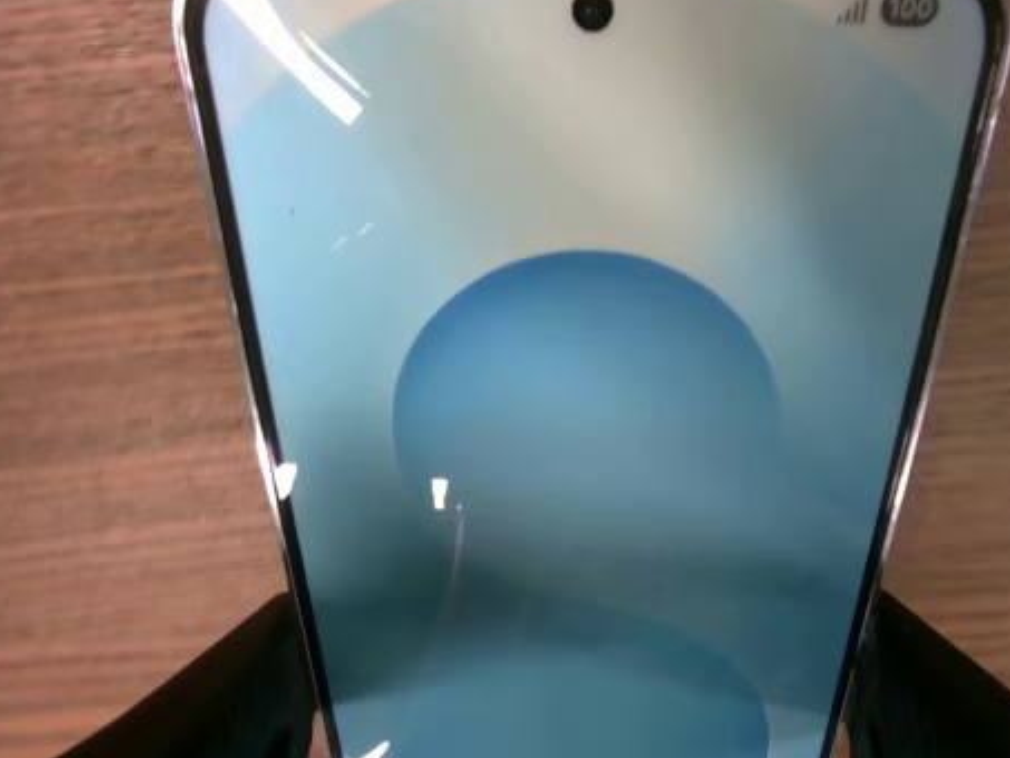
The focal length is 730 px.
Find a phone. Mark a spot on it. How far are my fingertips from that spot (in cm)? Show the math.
Where the fingertips would meet: pixel (574, 632), depth ~ 9.5 cm
Phone: pixel (591, 188), depth ~ 6.8 cm
Forward = object depth - fingertip depth = 6.8 - 9.5 = -2.7 cm
Right of the fingertips ~ 0.2 cm
Down from the fingertips ~ -5.1 cm
Straight-line distance = sqrt(forward**2 + right**2 + down**2) = sqrt((-2.7)**2 + 0.2**2 + (-5.1)**2) = 5.8 cm
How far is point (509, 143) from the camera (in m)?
0.07
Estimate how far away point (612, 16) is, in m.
0.06
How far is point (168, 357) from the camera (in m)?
0.10
